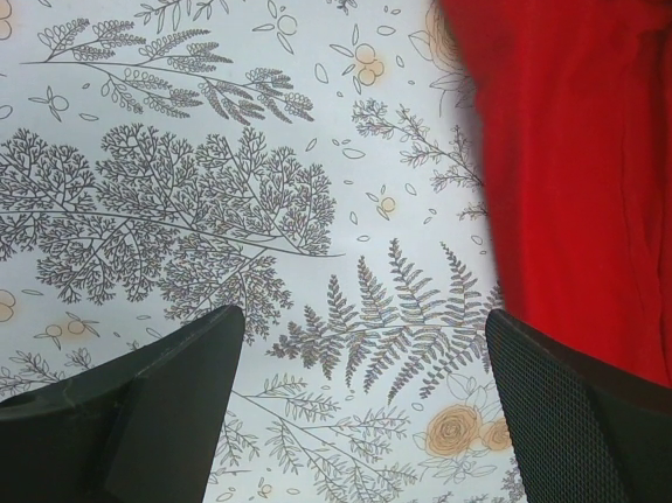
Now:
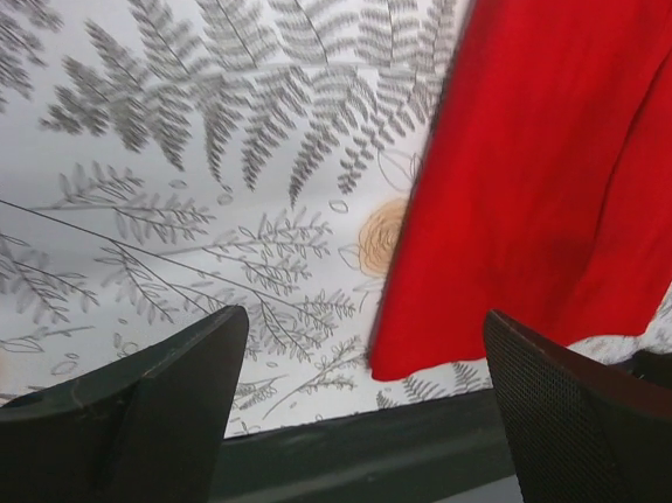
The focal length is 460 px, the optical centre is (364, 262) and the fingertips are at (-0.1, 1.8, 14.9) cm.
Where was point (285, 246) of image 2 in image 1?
[379, 430]
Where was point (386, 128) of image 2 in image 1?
[454, 361]
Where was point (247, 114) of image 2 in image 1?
[373, 351]
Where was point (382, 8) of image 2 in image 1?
[460, 297]
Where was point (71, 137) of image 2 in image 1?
[278, 359]
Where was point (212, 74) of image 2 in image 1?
[359, 329]
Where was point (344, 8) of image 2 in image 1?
[438, 297]
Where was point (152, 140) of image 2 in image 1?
[318, 362]
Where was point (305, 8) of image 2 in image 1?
[417, 298]
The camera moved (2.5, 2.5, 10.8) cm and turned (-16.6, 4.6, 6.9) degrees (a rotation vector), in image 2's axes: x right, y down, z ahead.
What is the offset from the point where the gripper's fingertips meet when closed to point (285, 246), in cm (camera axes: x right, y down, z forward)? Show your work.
Same point in image 1: (379, 430)
Lens distortion: small
Without the rotation = (379, 430) rotated by (16.6, -4.6, -6.9) degrees = (353, 289)
Shift in x = 353 − 285 = 68 px
Pixels from centre = 353 − 364 = -11 px
Depth = (focal length × move right − pixels from centre × move ahead) ÷ shift = (460 × 2.5 − (-11) × 10.8) ÷ 68 = (1150 − (-118.8)) ÷ 68 = 1268.8 ÷ 68 = 18.7 cm
Right of the camera = (x − centre x) × depth ÷ focal length = (285 − 364) × 18.7 ÷ 460 = -3.2 cm
Down from the camera = (y − centre y) × depth ÷ focal length = (246 − 262) × 18.7 ÷ 460 = -0.7 cm
From the fingertips = (right, down, depth) − fingertips = (-3.2, -0.7, 18.7) − (-0.1, 1.8, 14.9) = (-3.1, -2.5, 3.8) cm
Between the fingers? no
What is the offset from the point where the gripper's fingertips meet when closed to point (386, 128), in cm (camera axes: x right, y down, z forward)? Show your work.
Same point in image 1: (454, 361)
Lens distortion: small
Without the rotation = (454, 361) rotated by (16.6, -4.6, -6.9) degrees = (418, 217)
Shift in y = 217 − 128 = 89 px
Pixels from centre = 217 − 262 = -45 px
Depth = (focal length × move down − pixels from centre × move ahead) ÷ shift = (460 × 2.5 − (-45) × 10.8) ÷ 89 = (1150 − (-486)) ÷ 89 = 1636 ÷ 89 = 18.4 cm
Right of the camera = (x − centre x) × depth ÷ focal length = (386 − 364) × 18.4 ÷ 460 = 0.9 cm
Down from the camera = (y − centre y) × depth ÷ focal length = (128 − 262) × 18.4 ÷ 460 = -5.4 cm
From the fingertips = (right, down, depth) − fingertips = (0.9, -5.4, 18.4) − (-0.1, 1.8, 14.9) = (1.0, -7.2, 3.5) cm
Between the fingers? no
